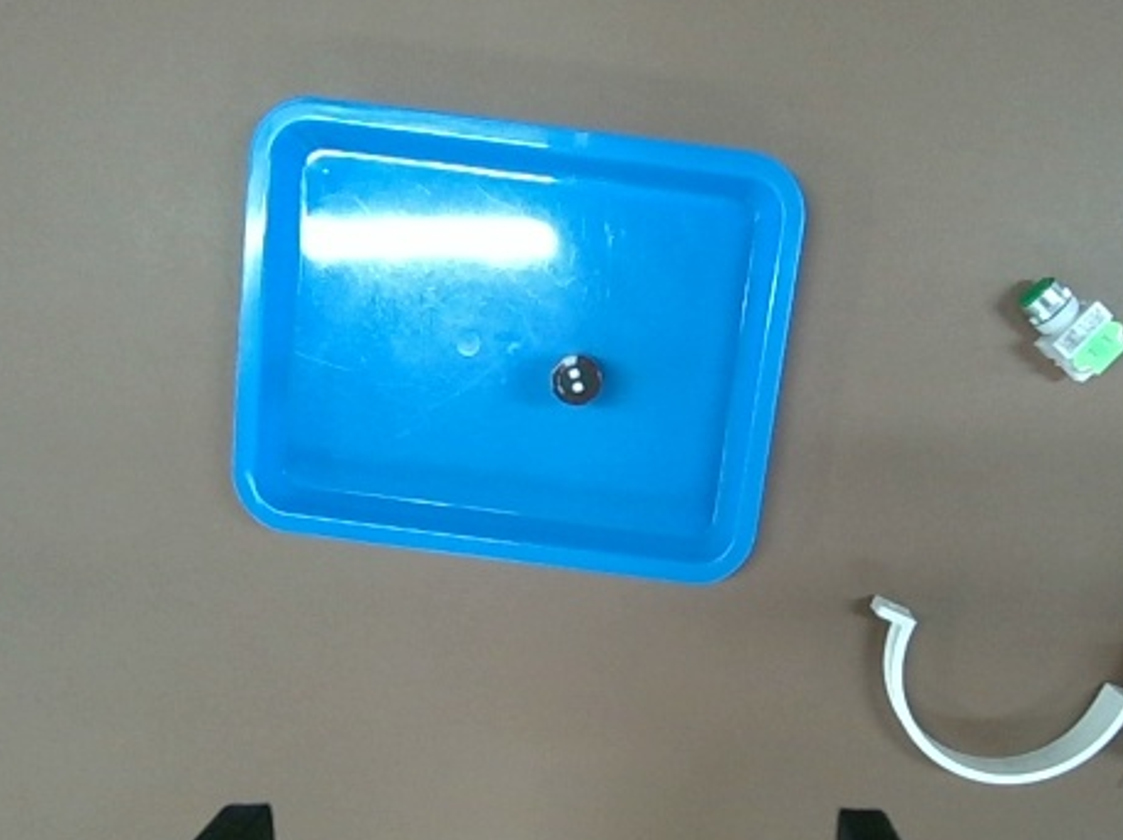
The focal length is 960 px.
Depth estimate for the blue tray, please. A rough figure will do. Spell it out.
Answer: sixty centimetres
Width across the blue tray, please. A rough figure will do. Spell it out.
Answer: thirty-three centimetres
